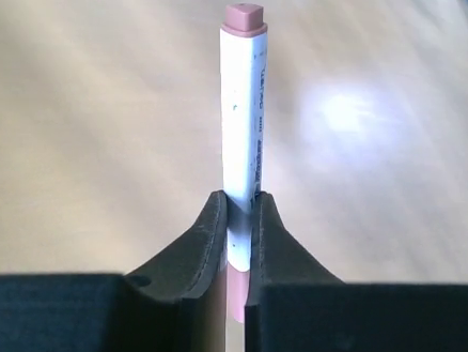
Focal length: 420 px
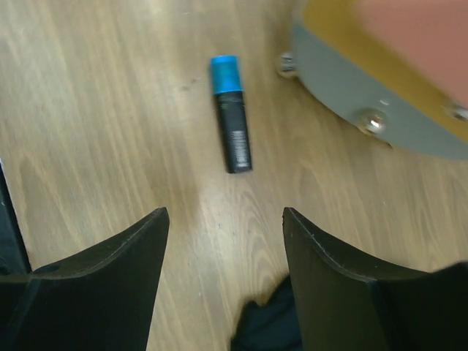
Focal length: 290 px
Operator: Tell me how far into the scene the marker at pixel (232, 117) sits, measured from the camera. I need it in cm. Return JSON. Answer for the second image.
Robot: {"result_cm": 25.8}
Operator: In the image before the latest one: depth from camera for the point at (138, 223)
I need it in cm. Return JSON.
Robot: {"result_cm": 31.9}
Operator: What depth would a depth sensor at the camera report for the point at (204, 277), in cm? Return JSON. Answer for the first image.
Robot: {"result_cm": 7.8}
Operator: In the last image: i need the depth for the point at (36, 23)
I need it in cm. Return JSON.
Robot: {"result_cm": 22.6}
